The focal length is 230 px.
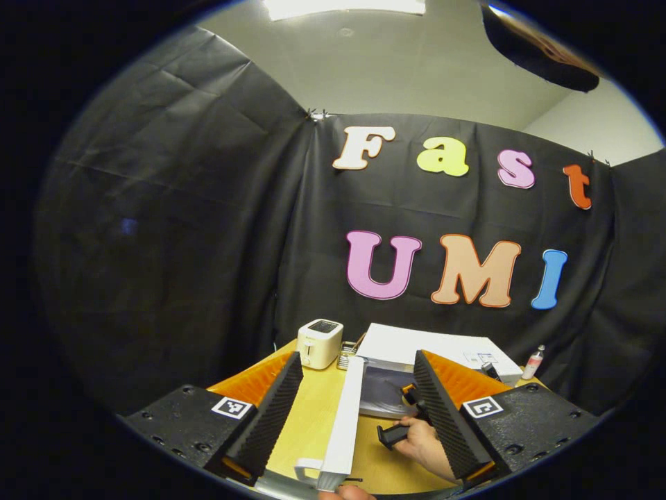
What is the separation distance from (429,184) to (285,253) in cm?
75.5

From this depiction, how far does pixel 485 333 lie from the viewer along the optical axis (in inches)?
27.28

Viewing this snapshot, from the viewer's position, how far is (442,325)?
0.769m

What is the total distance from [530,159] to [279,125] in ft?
4.114

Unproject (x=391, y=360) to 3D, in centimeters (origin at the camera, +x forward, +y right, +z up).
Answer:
(42.1, 12.3, -27.5)

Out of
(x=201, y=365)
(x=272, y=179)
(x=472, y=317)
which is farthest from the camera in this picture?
(x=272, y=179)

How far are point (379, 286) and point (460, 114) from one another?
128.8cm

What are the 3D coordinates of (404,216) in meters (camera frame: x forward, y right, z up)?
(0.897, 0.299, 0.164)

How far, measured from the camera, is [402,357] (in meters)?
0.437

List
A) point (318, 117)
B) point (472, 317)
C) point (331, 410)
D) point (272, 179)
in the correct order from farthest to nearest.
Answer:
1. point (318, 117)
2. point (272, 179)
3. point (472, 317)
4. point (331, 410)

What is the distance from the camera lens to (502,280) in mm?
688

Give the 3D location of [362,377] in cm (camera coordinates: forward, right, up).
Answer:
(35.1, 4.8, -27.2)

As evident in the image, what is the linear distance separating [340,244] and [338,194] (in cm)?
27.0

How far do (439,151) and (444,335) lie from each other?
2.952ft

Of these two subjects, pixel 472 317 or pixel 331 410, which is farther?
pixel 472 317

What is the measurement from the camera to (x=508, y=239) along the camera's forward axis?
71.2cm

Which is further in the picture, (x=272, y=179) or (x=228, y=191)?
(x=272, y=179)

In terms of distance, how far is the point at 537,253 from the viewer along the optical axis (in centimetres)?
63.7

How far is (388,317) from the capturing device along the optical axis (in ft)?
2.828

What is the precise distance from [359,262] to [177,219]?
72.3 centimetres

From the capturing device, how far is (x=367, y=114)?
1.024m

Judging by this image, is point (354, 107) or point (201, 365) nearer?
point (201, 365)

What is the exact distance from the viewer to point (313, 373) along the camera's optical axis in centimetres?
67.4
